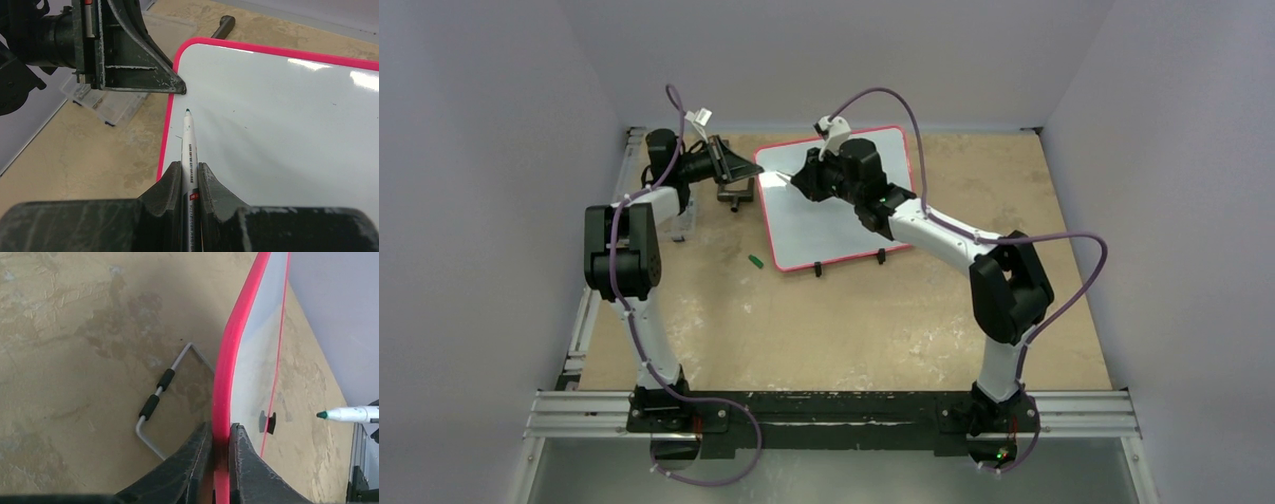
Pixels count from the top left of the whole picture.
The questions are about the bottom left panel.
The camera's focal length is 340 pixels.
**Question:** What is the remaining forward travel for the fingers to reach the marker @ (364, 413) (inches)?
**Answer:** ~1.2 inches.

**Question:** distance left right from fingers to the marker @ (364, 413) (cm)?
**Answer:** Right 7.7 centimetres.

